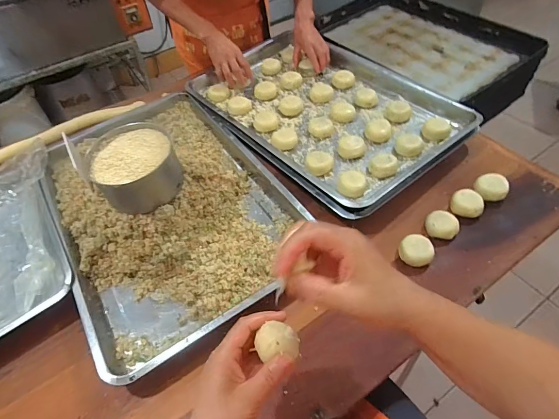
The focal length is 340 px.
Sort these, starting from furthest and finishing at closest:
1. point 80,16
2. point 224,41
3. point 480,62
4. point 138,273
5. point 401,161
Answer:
point 80,16, point 480,62, point 224,41, point 401,161, point 138,273

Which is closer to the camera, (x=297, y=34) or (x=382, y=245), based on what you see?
(x=382, y=245)

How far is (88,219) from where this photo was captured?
60.7 centimetres

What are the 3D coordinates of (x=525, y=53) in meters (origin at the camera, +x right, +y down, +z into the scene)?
(0.684, -0.435, 0.984)

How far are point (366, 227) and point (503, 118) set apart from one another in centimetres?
150.3

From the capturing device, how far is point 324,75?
3.012 ft

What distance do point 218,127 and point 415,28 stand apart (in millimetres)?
841

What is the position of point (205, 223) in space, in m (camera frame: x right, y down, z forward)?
(-0.137, 0.026, 0.632)

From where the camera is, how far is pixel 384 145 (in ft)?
2.443

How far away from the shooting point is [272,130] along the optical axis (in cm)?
78.1

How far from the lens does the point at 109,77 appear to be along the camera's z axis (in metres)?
2.240

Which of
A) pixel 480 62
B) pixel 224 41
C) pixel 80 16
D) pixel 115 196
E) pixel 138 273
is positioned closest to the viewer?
pixel 115 196

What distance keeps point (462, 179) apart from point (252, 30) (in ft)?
2.518

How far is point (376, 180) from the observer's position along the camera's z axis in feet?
2.169

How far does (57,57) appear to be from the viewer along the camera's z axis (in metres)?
1.447

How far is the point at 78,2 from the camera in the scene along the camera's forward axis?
53.76 inches

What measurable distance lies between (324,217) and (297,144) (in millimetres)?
185

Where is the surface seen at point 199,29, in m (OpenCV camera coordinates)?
(-0.191, -0.429, 0.811)

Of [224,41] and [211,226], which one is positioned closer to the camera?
[211,226]

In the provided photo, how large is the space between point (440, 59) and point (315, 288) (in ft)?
3.377

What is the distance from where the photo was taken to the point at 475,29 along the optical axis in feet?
3.710

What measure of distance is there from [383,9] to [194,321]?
1.278 metres

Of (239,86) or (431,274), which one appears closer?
(431,274)
